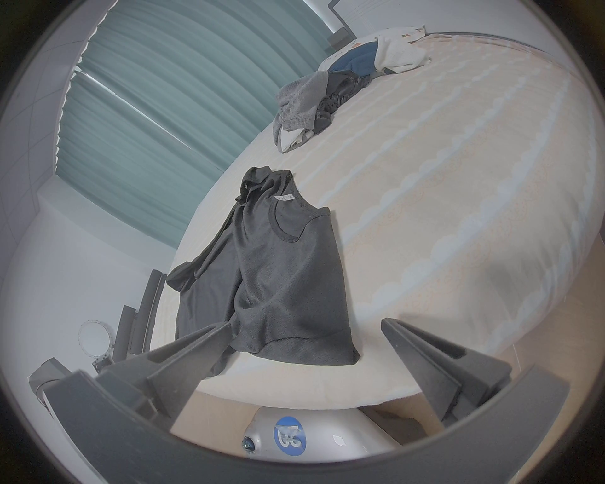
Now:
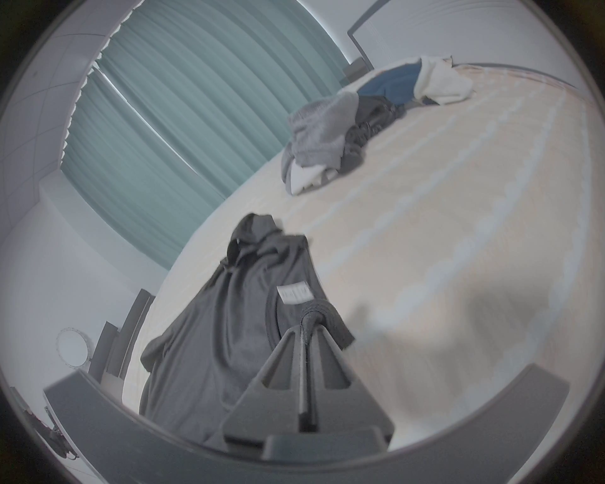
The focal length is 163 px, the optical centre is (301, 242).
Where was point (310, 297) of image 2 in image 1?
[294, 198]
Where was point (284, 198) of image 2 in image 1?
[277, 155]
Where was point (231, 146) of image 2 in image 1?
[224, 121]
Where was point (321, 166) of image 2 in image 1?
[301, 129]
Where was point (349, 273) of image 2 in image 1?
[313, 183]
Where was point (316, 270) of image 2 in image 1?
[297, 188]
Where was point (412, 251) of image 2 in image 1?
[344, 164]
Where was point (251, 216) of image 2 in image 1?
[254, 168]
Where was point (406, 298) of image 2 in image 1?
[338, 184]
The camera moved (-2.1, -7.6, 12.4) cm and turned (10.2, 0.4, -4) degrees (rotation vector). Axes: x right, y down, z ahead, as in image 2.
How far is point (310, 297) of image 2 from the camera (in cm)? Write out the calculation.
Same point in image 1: (294, 198)
Lens distortion: small
Without the rotation = (294, 198) rotated by (-10.2, -0.4, 4) degrees = (295, 228)
Shift in y = 228 - 297 = -69 px
Pixels from centre = 228 - 242 = -14 px
Depth = (focal length * move down - pixels from centre * move ahead) / shift = (163 * (-7.6) - (-14) * 12.4) / (-69) = (-1238.8 - (-173.6)) / (-69) = -1065.2 / (-69) = 15.4 cm
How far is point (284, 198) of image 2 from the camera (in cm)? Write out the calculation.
Same point in image 1: (277, 155)
Lens distortion: too large to triangulate
Depth by eye ~ 36.7 cm
